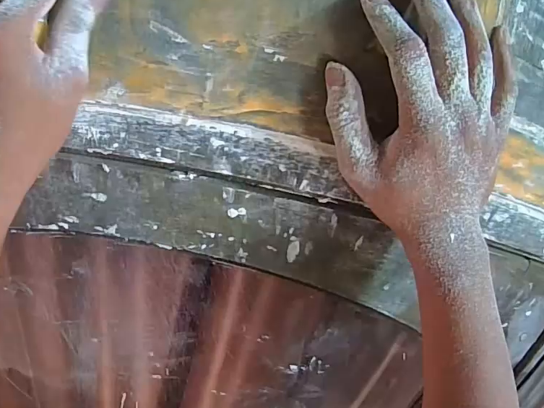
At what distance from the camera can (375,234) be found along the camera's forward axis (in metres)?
0.33

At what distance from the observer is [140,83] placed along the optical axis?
0.27 metres

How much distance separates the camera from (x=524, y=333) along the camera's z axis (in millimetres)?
379

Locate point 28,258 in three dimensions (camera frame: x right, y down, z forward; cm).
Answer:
(-38.1, 8.2, 62.1)

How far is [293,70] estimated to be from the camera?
0.26 metres

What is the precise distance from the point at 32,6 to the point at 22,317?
682 mm

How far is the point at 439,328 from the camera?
0.26m

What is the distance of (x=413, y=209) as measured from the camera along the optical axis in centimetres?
25.6

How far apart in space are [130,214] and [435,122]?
9.04 inches

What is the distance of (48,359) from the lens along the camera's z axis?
0.74 m

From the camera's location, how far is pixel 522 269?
344 mm

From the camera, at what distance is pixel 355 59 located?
0.26 m

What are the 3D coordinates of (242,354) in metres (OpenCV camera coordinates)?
(-0.041, 0.233, 0.666)

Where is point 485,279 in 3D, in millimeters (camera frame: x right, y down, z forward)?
(141, 42, 261)
